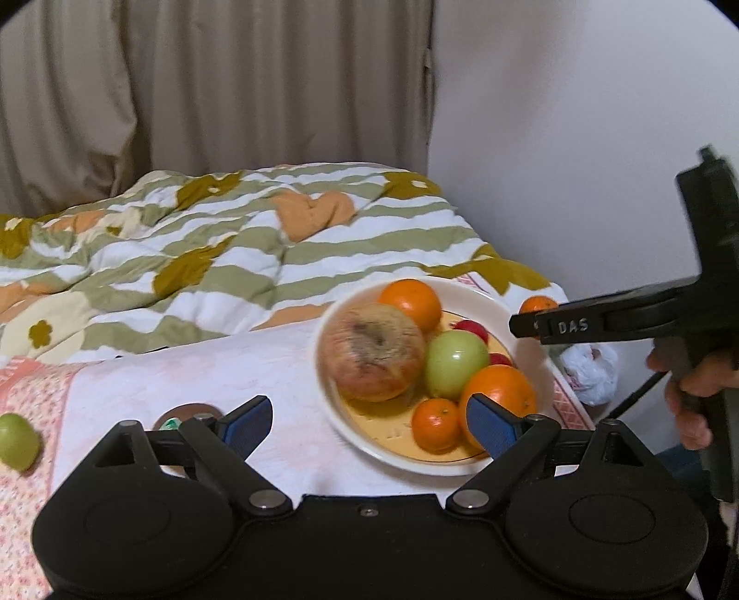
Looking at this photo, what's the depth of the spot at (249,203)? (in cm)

~88.4 centimetres

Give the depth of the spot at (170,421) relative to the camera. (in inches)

~7.8 inches

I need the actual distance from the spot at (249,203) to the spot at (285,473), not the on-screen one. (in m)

~0.842 metres

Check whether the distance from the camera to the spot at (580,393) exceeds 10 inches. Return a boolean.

true

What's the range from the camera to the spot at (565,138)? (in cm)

~62.3 centimetres

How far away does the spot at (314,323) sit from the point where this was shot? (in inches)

~13.5 inches

